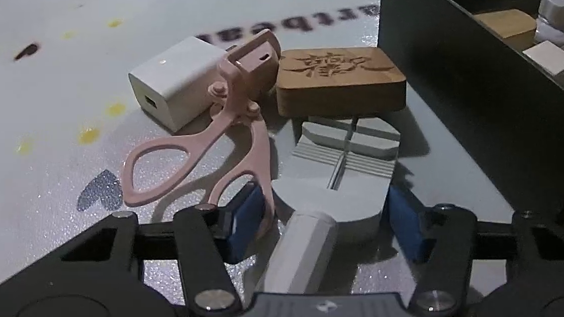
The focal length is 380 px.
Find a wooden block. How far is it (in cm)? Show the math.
Pixel: (330, 82)
Endpoints: (276, 83), (405, 80)
Size in the image = sqrt((405 - 276)^2 + (83 - 80)^2) = 129 px
Actual size ≈ 6.1 cm
Distance = focal length * actual size / size in the image = 380 * 6.1 / 129 = 18.0 cm
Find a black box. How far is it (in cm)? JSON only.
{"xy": [548, 152], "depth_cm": 13.1}
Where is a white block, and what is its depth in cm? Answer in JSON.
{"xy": [559, 64], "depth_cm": 21.4}
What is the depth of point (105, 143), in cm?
19.1
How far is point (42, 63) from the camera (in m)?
0.26
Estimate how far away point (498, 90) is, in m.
0.15
